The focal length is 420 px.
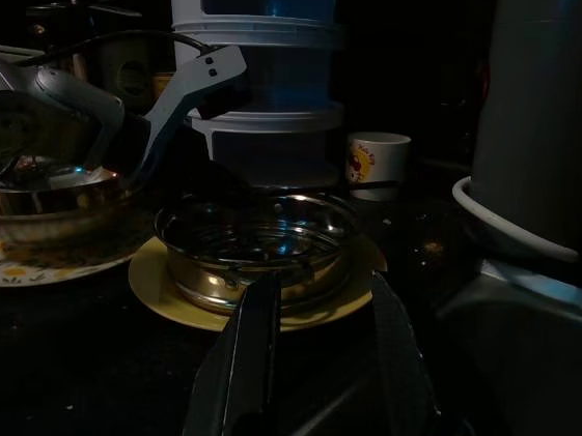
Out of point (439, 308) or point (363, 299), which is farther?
point (439, 308)

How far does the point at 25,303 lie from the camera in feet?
1.03

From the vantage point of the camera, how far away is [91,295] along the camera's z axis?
323 mm

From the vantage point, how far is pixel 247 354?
2.95 inches

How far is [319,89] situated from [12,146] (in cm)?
42.9

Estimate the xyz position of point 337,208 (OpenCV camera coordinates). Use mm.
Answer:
(40, -9, 361)

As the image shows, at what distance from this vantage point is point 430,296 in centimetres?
37.8

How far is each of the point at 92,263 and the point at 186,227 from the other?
0.321 ft

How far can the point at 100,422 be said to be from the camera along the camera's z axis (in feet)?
0.71

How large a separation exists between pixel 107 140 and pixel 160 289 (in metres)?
0.11

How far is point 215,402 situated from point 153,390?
0.20 metres

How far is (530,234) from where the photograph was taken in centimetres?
37.2

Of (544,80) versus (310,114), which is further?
(310,114)

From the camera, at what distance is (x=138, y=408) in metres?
0.23

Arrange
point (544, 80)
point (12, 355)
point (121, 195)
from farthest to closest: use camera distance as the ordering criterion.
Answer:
point (121, 195) → point (544, 80) → point (12, 355)

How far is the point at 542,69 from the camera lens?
34.6 centimetres

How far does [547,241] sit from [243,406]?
0.38m

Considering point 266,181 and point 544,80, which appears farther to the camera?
point 266,181

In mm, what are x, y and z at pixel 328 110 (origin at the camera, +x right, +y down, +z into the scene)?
(47, -137, 531)

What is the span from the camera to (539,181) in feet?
1.23

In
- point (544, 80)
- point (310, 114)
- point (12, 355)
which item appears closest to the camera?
point (12, 355)

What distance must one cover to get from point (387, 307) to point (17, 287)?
13.38 inches

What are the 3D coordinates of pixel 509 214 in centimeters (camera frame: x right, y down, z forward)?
(20.8, -0.3, 39.5)
